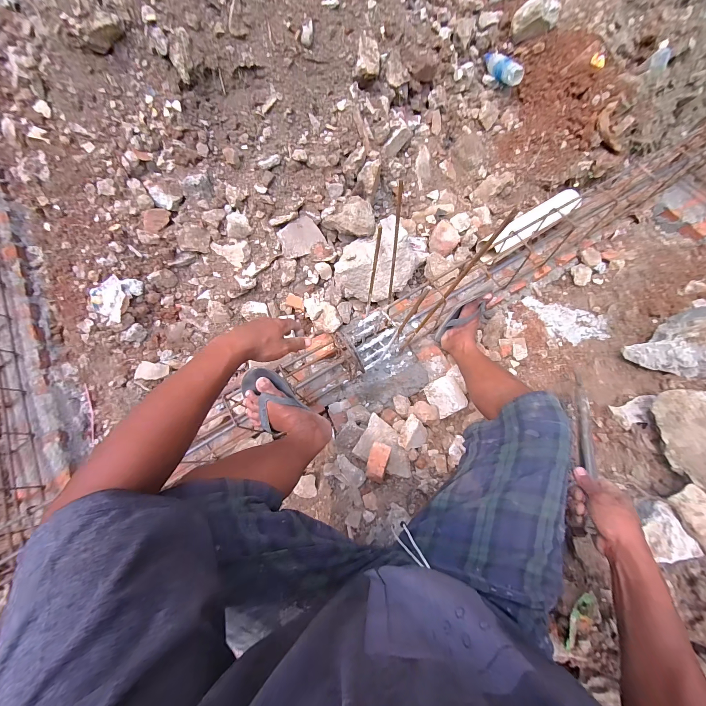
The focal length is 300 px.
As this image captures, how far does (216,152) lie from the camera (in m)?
0.866

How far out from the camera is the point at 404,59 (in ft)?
2.980

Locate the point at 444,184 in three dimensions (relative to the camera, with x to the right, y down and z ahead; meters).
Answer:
(0.325, -0.600, 1.056)

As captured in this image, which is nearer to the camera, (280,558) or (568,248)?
(280,558)

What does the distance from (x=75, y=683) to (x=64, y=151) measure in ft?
3.779

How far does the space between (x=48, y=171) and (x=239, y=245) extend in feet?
1.693

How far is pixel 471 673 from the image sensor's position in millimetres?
246

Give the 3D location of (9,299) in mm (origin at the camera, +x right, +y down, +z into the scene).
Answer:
(-1196, -188, 1037)

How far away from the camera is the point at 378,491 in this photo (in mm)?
748

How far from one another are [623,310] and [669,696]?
860 millimetres

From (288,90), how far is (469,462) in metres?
1.067

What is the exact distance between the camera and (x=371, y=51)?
860mm

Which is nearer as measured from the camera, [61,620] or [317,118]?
[61,620]

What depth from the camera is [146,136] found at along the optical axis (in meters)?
0.821

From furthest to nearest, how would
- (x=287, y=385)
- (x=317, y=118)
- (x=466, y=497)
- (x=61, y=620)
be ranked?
(x=317, y=118) → (x=287, y=385) → (x=466, y=497) → (x=61, y=620)

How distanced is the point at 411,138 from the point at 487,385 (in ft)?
2.896

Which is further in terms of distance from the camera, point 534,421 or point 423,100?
point 423,100

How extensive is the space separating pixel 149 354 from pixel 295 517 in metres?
0.682

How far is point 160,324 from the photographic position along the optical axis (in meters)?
0.864

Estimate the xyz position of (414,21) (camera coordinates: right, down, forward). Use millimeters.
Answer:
(194, -1048, 940)

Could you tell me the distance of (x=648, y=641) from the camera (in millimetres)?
350

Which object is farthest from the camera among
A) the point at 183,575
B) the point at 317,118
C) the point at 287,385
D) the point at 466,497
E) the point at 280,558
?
the point at 317,118

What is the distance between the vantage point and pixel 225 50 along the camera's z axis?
2.586 ft
